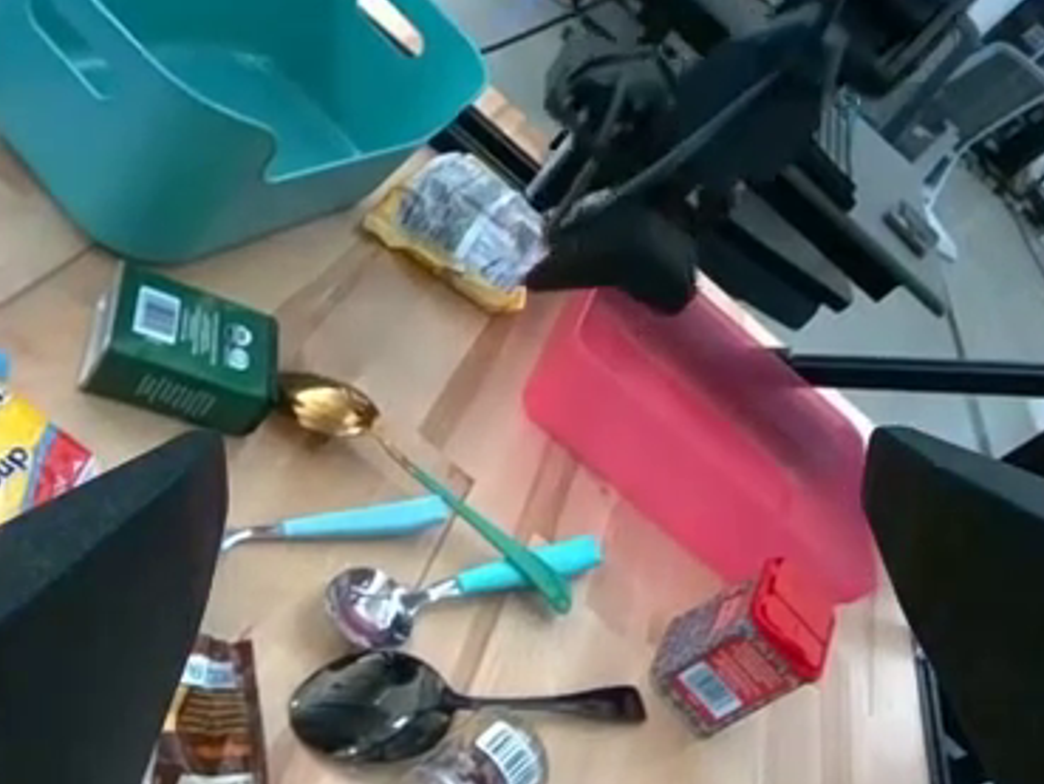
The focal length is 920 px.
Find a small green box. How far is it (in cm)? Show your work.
Position in the image: (179, 358)
Edges: (94, 323), (273, 377)
Span in the image = √((273 − 94)² + (377 − 323)²) = 187 px
Physical span ≈ 8.2 cm
Depth = focal length × physical span ÷ span in the image = 920 × 8.2 ÷ 187 = 40.3 cm
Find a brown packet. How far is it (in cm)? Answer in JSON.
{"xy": [216, 708], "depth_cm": 31.4}
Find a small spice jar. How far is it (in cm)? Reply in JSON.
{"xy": [488, 765], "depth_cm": 35.3}
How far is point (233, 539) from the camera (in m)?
0.40
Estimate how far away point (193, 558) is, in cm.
9.7
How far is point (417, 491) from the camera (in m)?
0.48
